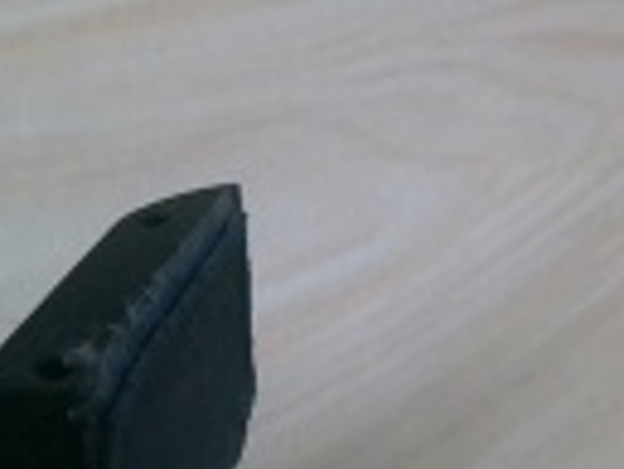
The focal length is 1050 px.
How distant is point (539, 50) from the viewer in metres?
0.229

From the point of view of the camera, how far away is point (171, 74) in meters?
0.193

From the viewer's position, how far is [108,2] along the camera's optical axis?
0.197 meters

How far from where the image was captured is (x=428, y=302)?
7.26 inches

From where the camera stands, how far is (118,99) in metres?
0.187

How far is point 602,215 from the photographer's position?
0.685ft

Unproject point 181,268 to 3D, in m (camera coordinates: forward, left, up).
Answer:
(0.088, 0.010, -0.003)

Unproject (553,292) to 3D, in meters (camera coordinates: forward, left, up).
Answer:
(0.194, -0.046, -0.011)

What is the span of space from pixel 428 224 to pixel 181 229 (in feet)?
0.347

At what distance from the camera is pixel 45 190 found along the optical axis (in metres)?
0.174

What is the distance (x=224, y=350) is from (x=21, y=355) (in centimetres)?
2.5

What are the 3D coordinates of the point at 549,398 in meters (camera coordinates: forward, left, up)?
(0.182, -0.042, -0.029)

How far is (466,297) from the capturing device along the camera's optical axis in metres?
0.188

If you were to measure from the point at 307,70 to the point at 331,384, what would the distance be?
0.065 m

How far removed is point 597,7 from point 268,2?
8.4 centimetres

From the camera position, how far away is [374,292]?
18.2 cm

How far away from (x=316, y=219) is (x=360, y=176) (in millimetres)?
14
